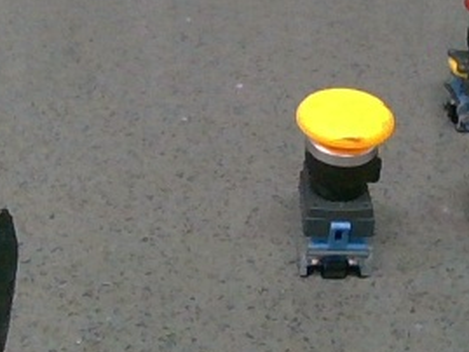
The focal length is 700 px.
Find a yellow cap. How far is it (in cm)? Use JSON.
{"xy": [346, 121], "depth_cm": 27.2}
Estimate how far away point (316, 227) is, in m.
0.29
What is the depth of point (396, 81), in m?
0.45
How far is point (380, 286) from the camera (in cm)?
29.4
